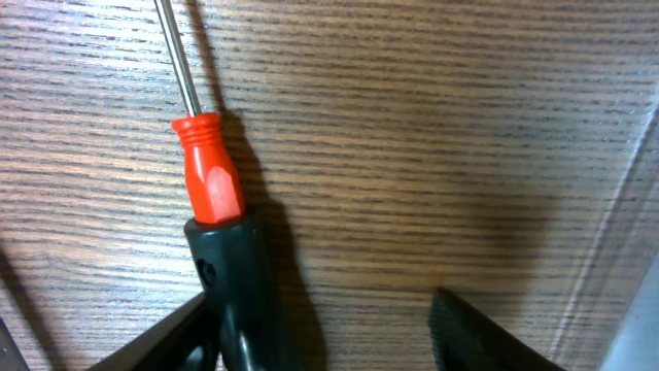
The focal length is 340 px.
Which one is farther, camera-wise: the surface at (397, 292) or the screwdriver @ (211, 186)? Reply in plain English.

The surface at (397, 292) is deeper.

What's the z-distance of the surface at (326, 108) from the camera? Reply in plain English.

Maybe 0.082 m.

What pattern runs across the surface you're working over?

Dark, streaky wood grain

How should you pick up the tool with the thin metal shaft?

Grip it firmly by its thick handle rather than by the thin shaft.

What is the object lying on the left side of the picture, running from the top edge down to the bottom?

It is a screwdriver with a red and black handle.

